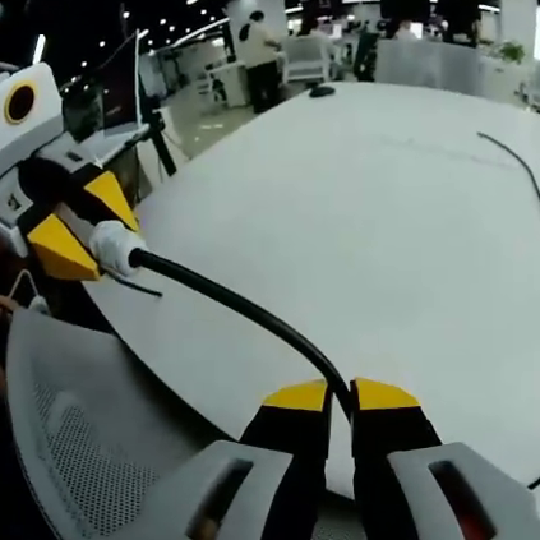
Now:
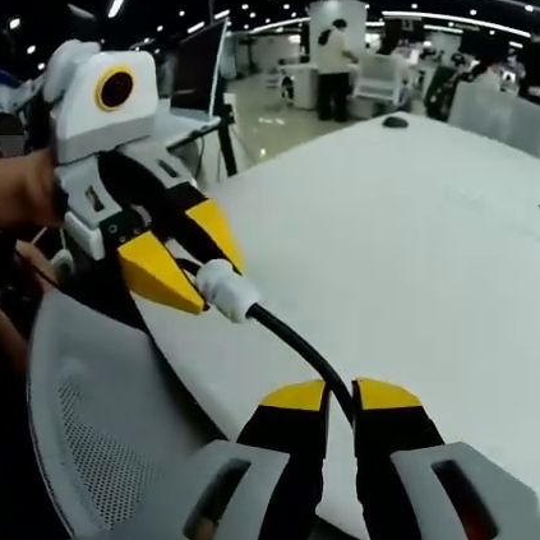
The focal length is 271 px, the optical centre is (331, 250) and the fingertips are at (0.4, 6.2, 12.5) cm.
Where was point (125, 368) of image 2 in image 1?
[99, 371]
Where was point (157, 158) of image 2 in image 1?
[65, 152]
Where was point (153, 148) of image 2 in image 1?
[63, 145]
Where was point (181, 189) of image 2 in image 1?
[84, 170]
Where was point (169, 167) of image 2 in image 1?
[74, 155]
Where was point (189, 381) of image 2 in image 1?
[168, 377]
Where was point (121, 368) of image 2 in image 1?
[95, 370]
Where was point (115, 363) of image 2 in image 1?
[88, 366]
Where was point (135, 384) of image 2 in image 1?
[111, 385]
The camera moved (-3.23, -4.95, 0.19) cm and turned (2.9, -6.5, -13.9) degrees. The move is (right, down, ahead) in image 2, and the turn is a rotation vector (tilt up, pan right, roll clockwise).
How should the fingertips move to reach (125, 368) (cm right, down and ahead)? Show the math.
In image 1: (99, 371)
Lens distortion: too large to triangulate
Depth ≈ 21.8 cm
Right of the camera ≈ -23.2 cm
Down from the camera ≈ 13.3 cm
From the fingertips = (right, down, depth) - fingertips = (-23.2, 13.3, 21.8) - (0.4, 6.2, 12.5) = (-23.6, 7.1, 9.3) cm
Is that point where the fingertips would close? no
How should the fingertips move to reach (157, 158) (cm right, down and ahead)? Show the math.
In image 1: (65, 152)
Lens distortion: too large to triangulate
Depth ≈ 13.9 cm
Right of the camera ≈ -11.0 cm
Down from the camera ≈ -5.8 cm
From the fingertips = (right, down, depth) - fingertips = (-11.0, -5.8, 13.9) - (0.4, 6.2, 12.5) = (-11.4, -12.0, 1.4) cm
Is that point where the fingertips would close? no
